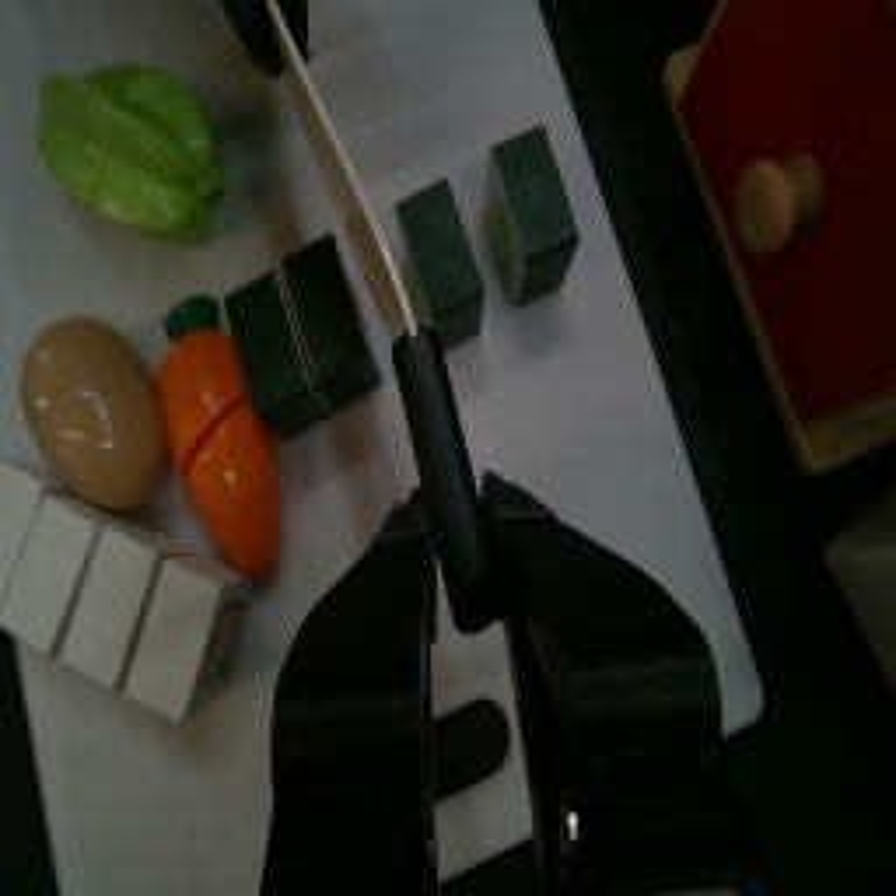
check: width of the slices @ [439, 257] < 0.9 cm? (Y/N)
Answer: N.
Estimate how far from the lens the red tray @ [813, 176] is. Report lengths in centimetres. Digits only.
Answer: 19.0
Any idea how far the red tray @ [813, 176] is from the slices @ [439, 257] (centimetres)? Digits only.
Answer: 13.4
